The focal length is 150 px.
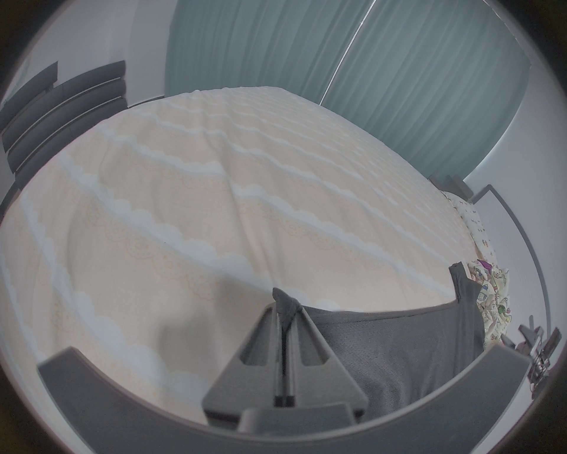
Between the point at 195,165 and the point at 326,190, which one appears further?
the point at 326,190

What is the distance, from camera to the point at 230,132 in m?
0.206

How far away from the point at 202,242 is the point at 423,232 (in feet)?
1.269

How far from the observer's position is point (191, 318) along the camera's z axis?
72mm

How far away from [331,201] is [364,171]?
181 mm

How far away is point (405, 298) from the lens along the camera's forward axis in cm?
13.6

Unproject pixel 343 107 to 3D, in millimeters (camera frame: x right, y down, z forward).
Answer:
(491, -975, 1003)

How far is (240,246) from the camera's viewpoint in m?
0.109

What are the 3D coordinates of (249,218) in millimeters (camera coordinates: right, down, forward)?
(-28, -7, 126)

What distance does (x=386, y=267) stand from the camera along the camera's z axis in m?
0.150

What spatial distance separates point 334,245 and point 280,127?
10.72 inches

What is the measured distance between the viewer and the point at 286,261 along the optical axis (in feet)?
0.378

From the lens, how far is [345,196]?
0.657 feet

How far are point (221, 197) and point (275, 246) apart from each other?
6.4cm

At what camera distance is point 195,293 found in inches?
3.15

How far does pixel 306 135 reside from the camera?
301mm

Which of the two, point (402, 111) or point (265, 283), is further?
point (402, 111)

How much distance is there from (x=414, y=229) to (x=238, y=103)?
0.495 metres

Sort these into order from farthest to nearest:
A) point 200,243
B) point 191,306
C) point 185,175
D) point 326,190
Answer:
point 326,190
point 185,175
point 200,243
point 191,306

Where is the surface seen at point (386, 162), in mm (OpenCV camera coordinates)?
(379, -237, 469)

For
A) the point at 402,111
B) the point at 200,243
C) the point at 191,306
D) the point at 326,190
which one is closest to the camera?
the point at 191,306

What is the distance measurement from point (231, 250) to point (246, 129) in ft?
0.730

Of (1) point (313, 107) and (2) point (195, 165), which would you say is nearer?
(2) point (195, 165)
